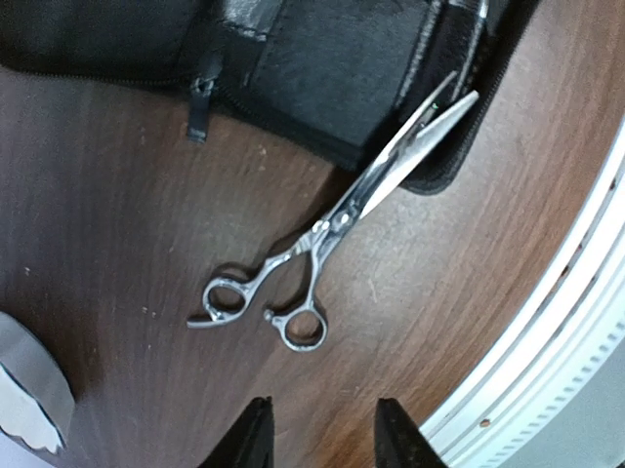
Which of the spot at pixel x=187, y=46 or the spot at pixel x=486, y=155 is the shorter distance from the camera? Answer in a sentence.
Pretty sure it's the spot at pixel x=187, y=46.
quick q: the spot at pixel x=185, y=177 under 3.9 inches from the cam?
no
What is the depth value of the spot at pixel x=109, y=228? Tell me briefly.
Roughly 5.6 inches from the viewpoint.
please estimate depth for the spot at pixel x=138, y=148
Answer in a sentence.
It's about 5.0 inches away.
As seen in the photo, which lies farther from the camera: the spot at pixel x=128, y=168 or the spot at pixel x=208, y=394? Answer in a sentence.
The spot at pixel x=208, y=394 is the farther one.
